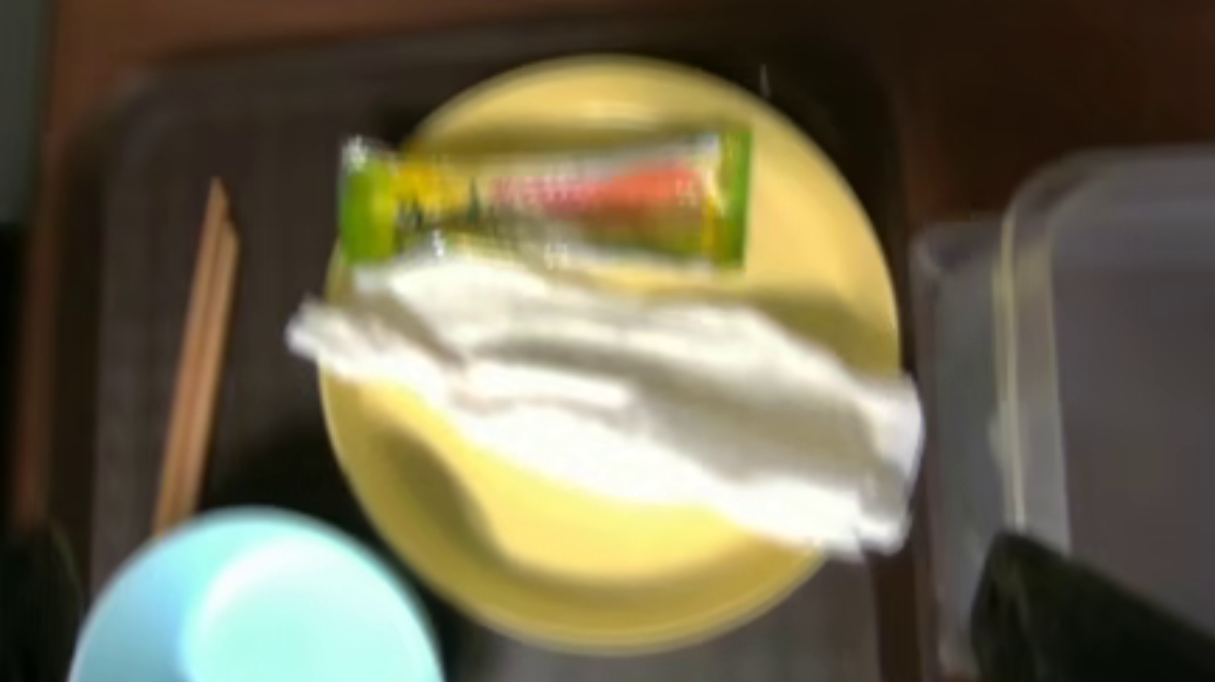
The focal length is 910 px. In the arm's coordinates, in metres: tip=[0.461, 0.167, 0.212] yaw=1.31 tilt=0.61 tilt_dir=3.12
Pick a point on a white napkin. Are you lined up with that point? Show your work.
White napkin: at (655, 399)
Going straight down, the gripper lands at: (614, 484)
Gap right in the picture: about 0.013 m
Gap up in the picture: about 0.026 m
Picture right, in the arm's axes = (cos(yaw), sin(yaw)) = (cos(1.31), sin(1.31)) = (0.258, 0.966)
Picture up, in the arm's axes = (-sin(yaw), cos(yaw)) = (-0.966, 0.258)
Move = gap right * picture right + gap up * picture up = 0.013 * (0.258, 0.966) + 0.026 * (-0.966, 0.258) = (-0.022, 0.019) m
Target = tip + move = (0.461, 0.167) + (-0.022, 0.019) = (0.439, 0.186) m
Length of the move = sqrt((-0.022)^2 + 0.019^2) = 0.029 m
Lined up (within 0.02 m)? 0.029 >= 0.02, so no
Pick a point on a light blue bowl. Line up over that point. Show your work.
Light blue bowl: at (256, 669)
Going straight down, the gripper lands at: (614, 484)
Gap right in the picture: about -0.124 m
Gap up in the picture: about -0.066 m
Picture right, in the arm's axes = (cos(yaw), sin(yaw)) = (cos(1.31), sin(1.31)) = (0.258, 0.966)
Picture up, in the arm's axes = (-sin(yaw), cos(yaw)) = (-0.966, 0.258)
Move = gap right * picture right + gap up * picture up = -0.124 * (0.258, 0.966) + (-0.066) * (-0.966, 0.258) = (0.032, -0.137) m
Target = tip + move = (0.461, 0.167) + (0.032, -0.137) = (0.493, 0.030) m
Length of the move = sqrt(0.032^2 + (-0.137)^2) = 0.141 m
Lined up to begin with (within 0.02 m)? 0.141 >= 0.02, so no
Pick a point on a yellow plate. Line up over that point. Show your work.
Yellow plate: at (593, 573)
Going straight down, the gripper lands at: (614, 484)
Gap right in the picture: about -0.008 m
Gap up in the picture: about -0.030 m
Picture right, in the arm's axes = (cos(yaw), sin(yaw)) = (cos(1.31), sin(1.31)) = (0.258, 0.966)
Picture up, in the arm's axes = (-sin(yaw), cos(yaw)) = (-0.966, 0.258)
Move = gap right * picture right + gap up * picture up = -0.008 * (0.258, 0.966) + (-0.030) * (-0.966, 0.258) = (0.027, -0.015) m
Target = tip + move = (0.461, 0.167) + (0.027, -0.015) = (0.488, 0.152) m
Length of the move = sqrt(0.027^2 + (-0.015)^2) = 0.031 m
Lined up to begin with (within 0.02 m)? 0.031 >= 0.02, so no
